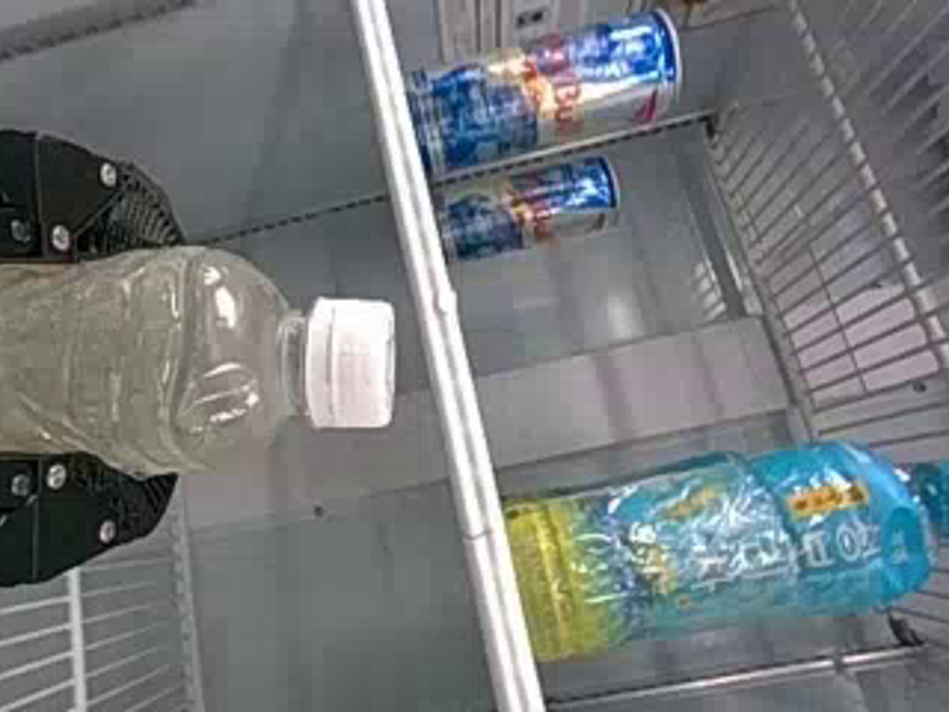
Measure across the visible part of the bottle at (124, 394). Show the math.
True span ~ 4.6 cm
Opposite edges: (124, 256), (124, 470)
Apparent span = 470 - 256 = 214 px
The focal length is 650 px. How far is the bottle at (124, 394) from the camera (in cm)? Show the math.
Distance = focal length * true span / apparent span = 650 * 4.6 / 214 = 14.0 cm
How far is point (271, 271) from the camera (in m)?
0.66
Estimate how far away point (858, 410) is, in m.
0.51
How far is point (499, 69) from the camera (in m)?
0.32
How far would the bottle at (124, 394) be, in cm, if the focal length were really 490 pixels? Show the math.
Distance = focal length * true span / apparent span = 490 * 4.6 / 214 = 10.5 cm
